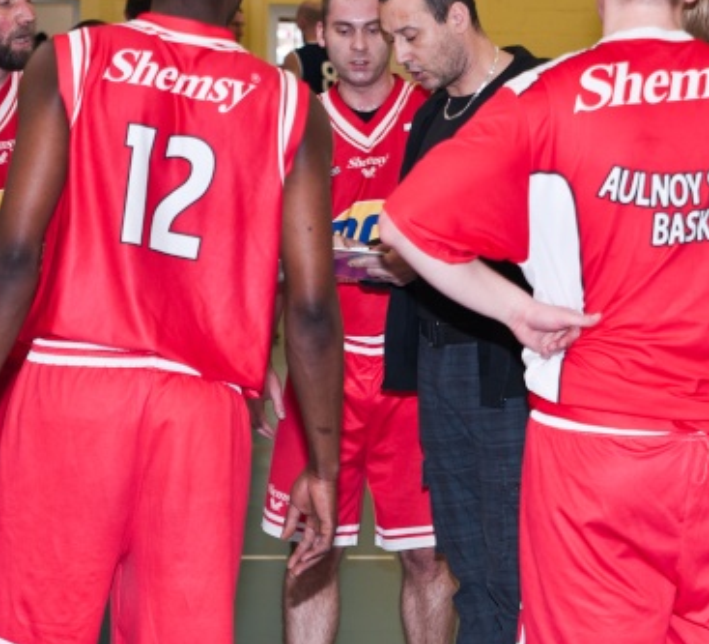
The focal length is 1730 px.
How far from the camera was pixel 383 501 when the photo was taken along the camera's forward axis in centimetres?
460

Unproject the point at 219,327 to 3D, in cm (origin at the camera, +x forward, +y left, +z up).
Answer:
(302, 24, -1)

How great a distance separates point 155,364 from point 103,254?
0.21 m

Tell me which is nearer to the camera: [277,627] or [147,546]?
[147,546]

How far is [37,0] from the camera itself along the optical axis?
59.0 feet

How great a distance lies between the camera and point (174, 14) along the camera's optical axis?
3069 millimetres

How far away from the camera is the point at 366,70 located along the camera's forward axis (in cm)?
472

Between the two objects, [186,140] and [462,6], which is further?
[462,6]

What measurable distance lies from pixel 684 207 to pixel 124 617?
1.20 metres

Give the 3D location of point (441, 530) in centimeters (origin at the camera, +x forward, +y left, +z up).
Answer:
(404, -20, -49)

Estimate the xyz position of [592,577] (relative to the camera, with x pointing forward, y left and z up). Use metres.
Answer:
(2.84, -0.39, -0.42)

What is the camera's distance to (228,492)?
3038 millimetres

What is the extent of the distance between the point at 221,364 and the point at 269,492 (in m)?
1.72

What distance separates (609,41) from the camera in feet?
9.43

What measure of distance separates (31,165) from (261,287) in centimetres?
45

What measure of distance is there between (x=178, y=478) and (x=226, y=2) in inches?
33.7

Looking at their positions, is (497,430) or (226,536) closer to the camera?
(226,536)

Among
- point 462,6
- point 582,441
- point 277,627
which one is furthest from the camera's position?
point 277,627

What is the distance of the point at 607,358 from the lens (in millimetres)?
2829

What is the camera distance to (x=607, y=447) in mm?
2828

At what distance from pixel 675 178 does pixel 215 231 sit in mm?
798

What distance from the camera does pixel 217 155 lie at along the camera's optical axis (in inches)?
118

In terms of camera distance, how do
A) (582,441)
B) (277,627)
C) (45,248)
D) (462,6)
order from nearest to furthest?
1. (582,441)
2. (45,248)
3. (462,6)
4. (277,627)
